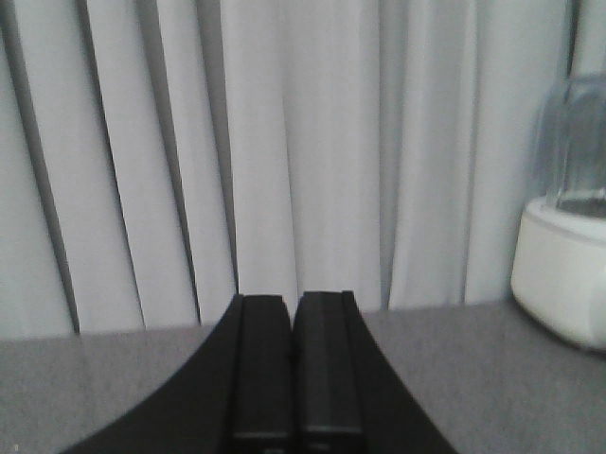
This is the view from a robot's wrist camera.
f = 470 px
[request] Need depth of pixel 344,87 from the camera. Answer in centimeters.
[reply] 63.4 centimeters.
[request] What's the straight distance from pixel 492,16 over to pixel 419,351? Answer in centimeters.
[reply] 46.8 centimeters.
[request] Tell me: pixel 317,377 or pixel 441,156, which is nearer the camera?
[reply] Pixel 317,377.
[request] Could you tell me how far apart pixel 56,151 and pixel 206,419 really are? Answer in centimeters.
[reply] 63.4 centimeters.
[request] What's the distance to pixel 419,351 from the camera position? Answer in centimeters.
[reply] 63.7 centimeters.
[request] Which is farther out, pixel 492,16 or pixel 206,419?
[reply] Pixel 492,16.
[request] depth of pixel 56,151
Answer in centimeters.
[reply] 61.9 centimeters.
